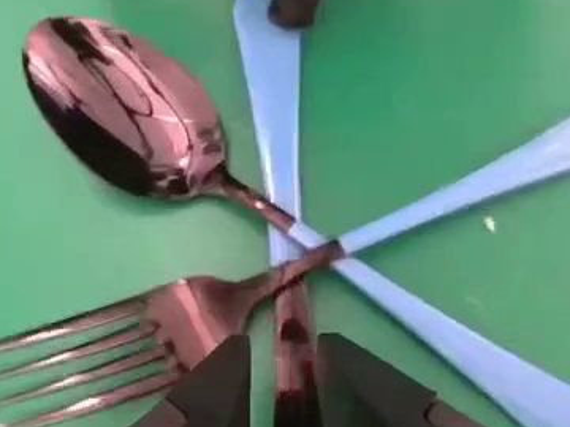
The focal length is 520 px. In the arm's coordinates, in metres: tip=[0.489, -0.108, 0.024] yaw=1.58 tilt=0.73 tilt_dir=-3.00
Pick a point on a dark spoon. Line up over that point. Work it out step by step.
Dark spoon: at (122, 109)
Going straight down, the gripper lands at: (295, 375)
Offset right in the image ≈ -0.044 m
Offset up in the image ≈ 0.069 m
Image right, in the arm's axes = (cos(yaw), sin(yaw)) = (cos(1.58), sin(1.58)) = (-0.009, 1.000)
Image up, in the arm's axes = (-sin(yaw), cos(yaw)) = (-1.000, -0.009)
Move = offset right · image right + offset up · image up = -0.044 · (-0.009, 1.000) + 0.069 · (-1.000, -0.009) = (-0.069, -0.045) m
New position = tip + move = (0.489, -0.108) + (-0.069, -0.045) = (0.420, -0.153) m
Length of the move = √((-0.069)² + (-0.045)²) = 0.082 m
Lined up already (within 0.02 m)? 0.082 ≥ 0.02, so no
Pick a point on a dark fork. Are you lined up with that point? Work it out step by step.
Dark fork: at (193, 318)
Going straight down, the gripper lands at: (295, 375)
Offset right in the image ≈ -0.026 m
Offset up in the image ≈ 0.015 m
Image right, in the arm's axes = (cos(yaw), sin(yaw)) = (cos(1.58), sin(1.58)) = (-0.009, 1.000)
Image up, in the arm's axes = (-sin(yaw), cos(yaw)) = (-1.000, -0.009)
Move = offset right · image right + offset up · image up = -0.026 · (-0.009, 1.000) + 0.015 · (-1.000, -0.009) = (-0.015, -0.026) m
New position = tip + move = (0.489, -0.108) + (-0.015, -0.026) = (0.474, -0.134) m
Length of the move = √((-0.015)² + (-0.026)²) = 0.030 m
Lined up (within 0.02 m)? 0.030 ≥ 0.02, so no
